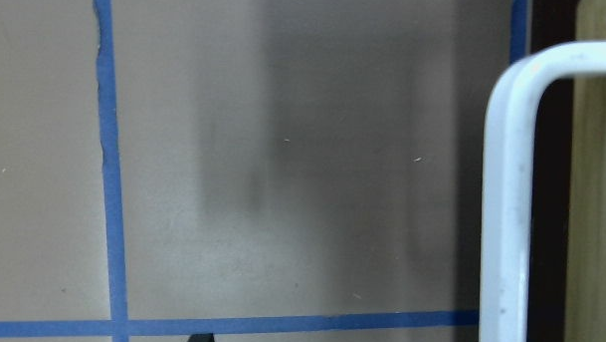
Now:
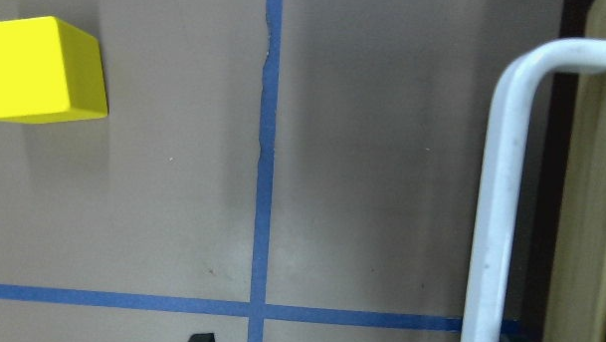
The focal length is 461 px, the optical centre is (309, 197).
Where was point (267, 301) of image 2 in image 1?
[130, 317]
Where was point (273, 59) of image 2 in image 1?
[106, 52]
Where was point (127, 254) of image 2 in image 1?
out of view
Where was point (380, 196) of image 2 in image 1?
[241, 194]
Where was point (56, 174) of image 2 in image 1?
out of view
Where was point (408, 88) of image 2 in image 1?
[260, 75]
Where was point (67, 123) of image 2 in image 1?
out of view
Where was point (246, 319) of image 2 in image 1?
[107, 338]
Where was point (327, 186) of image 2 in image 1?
[183, 188]
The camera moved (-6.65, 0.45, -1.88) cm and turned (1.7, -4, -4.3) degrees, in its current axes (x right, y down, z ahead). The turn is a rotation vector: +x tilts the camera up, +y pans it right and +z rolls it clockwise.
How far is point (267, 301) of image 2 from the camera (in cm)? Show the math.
Same point in image 1: (130, 317)
Lens distortion: small
With the camera's turn undone = (130, 317) rotated by (-1.7, 4, 4.3) degrees = (156, 316)
Parallax in x = 156 - 267 = -111 px
Pixels from centre = 156 - 309 = -153 px
Depth = (focal length × move right - pixels from centre × move ahead) / parallax = (461 × (-6.65) - (-153) × (-1.88)) / (-111) = (-3065.65 - 287.64) / (-111) = -3353.29 / (-111) = 30.2 cm
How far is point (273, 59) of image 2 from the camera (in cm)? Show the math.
Same point in image 1: (106, 52)
Lens distortion: small
With the camera's turn undone = (106, 52) rotated by (-1.7, 4, 4.3) degrees = (155, 57)
Parallax in x = 155 - 273 = -118 px
Pixels from centre = 155 - 309 = -154 px
Depth = (focal length × move right - pixels from centre × move ahead) / parallax = (461 × (-6.65) - (-154) × (-1.88)) / (-118) = (-3065.65 - 289.52) / (-118) = -3355.17 / (-118) = 28.4 cm
